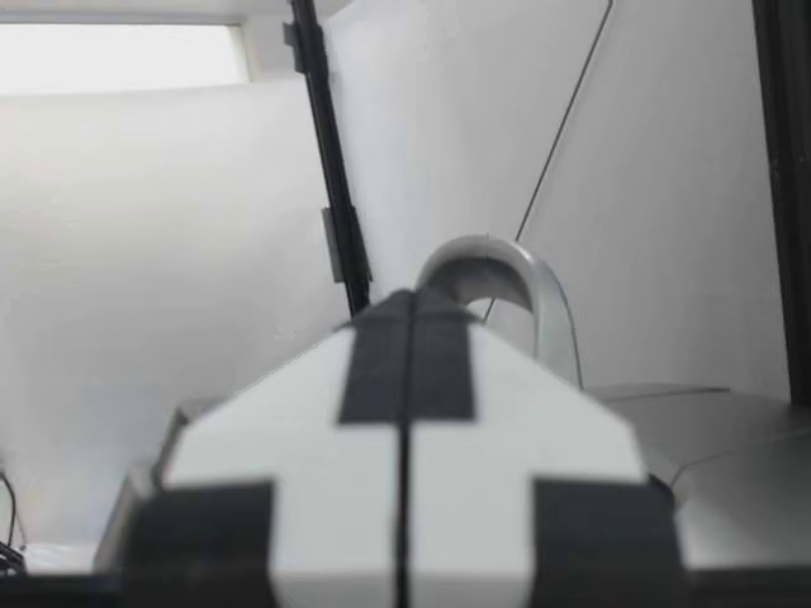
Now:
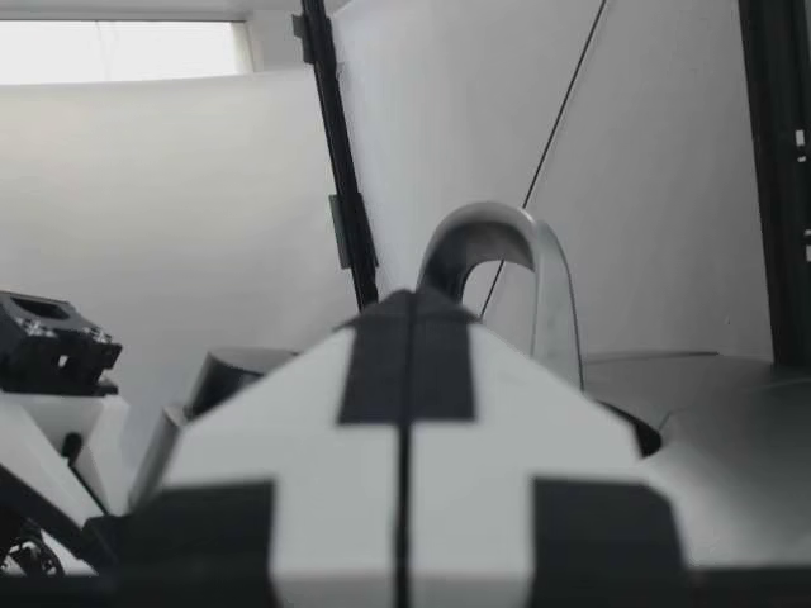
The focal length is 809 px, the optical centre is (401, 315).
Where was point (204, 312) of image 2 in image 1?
[192, 328]
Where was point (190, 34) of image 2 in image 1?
[186, 40]
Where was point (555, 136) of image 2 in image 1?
[556, 152]
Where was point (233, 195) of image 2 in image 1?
[223, 208]
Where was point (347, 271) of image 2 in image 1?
[341, 286]
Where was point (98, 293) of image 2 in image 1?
[83, 308]
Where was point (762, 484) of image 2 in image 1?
[791, 560]
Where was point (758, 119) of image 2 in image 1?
[774, 141]
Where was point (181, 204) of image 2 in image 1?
[169, 217]
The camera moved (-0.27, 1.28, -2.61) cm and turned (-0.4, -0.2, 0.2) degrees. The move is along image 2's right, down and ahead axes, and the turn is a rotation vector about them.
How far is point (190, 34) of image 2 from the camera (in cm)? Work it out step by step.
Match in image 1: (186, 40)
Lens distortion: small
Corrected for the turn = (186, 40) rotated by (0.4, 0.2, -0.2) degrees = (188, 35)
Disparity in x = 188 − 190 = -2 px, too small to triangulate
Estimated depth ≈ 277.9 cm
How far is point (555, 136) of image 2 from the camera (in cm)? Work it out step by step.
Match in image 1: (556, 152)
Lens distortion: small
Corrected for the turn = (556, 152) rotated by (0.4, 0.2, -0.2) degrees = (559, 145)
Disparity in y = 145 − 136 = 9 px, too small to triangulate
Estimated depth ≈ 56.1 cm
